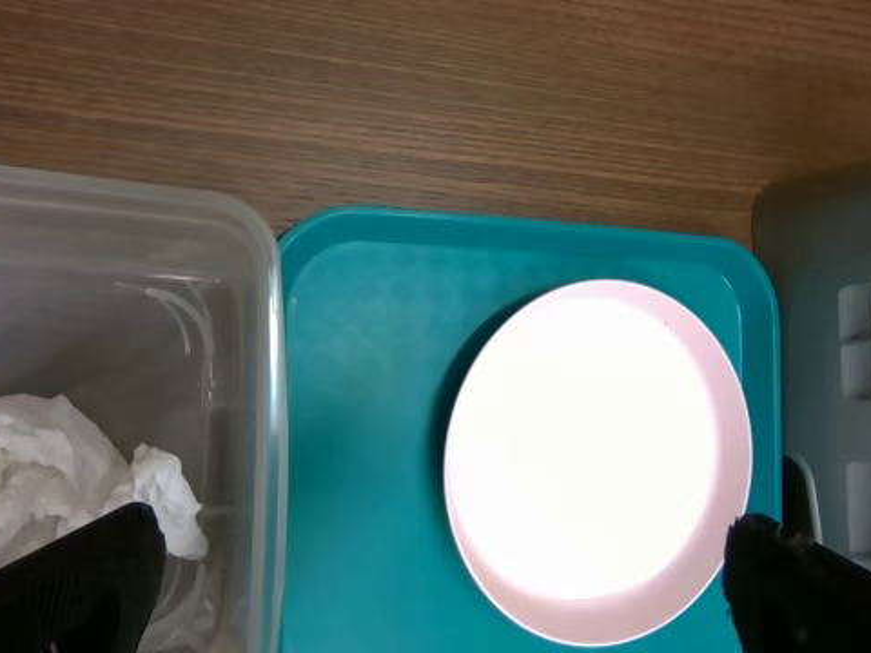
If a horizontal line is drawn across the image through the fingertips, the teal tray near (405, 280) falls above it.
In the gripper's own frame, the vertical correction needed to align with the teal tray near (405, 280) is 0.036 m down.
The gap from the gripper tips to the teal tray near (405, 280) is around 0.209 m.
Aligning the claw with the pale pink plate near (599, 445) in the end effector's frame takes 0.085 m to the right and 0.129 m down.
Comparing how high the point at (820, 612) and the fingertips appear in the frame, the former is lower.
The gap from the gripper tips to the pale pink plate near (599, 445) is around 0.247 m.
